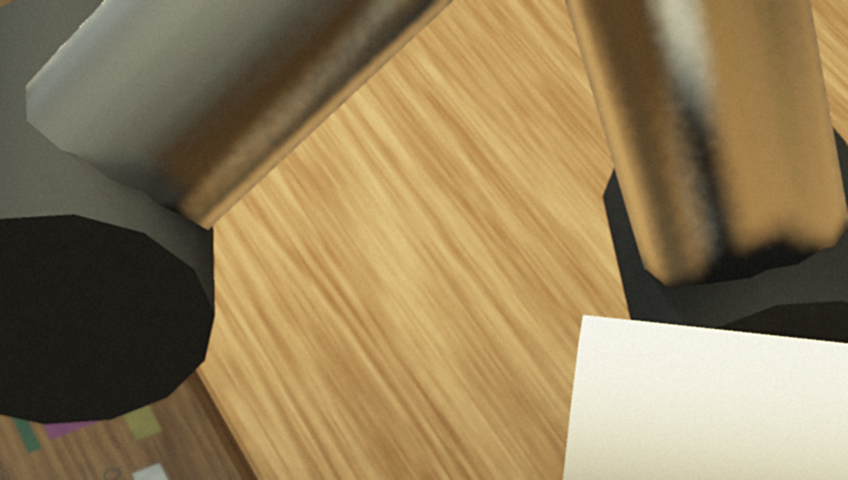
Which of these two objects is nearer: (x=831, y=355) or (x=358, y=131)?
(x=831, y=355)

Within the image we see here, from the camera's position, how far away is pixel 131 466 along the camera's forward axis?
1.792 meters

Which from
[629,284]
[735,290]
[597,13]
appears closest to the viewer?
[597,13]

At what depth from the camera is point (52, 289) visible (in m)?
0.578

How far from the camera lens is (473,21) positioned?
100.9 centimetres

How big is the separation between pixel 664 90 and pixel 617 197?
5.47 inches

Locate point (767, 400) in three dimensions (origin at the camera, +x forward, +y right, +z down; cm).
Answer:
(33.8, 6.2, 2.9)

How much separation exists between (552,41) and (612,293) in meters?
0.186

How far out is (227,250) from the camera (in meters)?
0.887

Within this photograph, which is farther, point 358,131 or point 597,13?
point 358,131

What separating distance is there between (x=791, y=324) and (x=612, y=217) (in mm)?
106

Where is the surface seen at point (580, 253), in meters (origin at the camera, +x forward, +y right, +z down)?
(0.884, 0.074, 0.006)

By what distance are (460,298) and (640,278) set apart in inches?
7.68

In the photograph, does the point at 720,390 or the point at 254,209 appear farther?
the point at 254,209

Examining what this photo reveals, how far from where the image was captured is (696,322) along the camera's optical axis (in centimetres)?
64.0

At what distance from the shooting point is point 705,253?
0.632 meters

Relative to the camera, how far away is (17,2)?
62.8cm

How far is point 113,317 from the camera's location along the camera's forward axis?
58.9cm

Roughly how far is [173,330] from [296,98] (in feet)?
0.298

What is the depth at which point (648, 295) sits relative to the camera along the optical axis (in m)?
0.670

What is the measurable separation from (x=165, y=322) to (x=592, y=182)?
36.9 cm

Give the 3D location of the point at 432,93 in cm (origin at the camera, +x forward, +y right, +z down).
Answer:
(96.7, 0.4, -7.6)

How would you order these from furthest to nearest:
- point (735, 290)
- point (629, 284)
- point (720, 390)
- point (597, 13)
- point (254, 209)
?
point (254, 209), point (629, 284), point (735, 290), point (597, 13), point (720, 390)
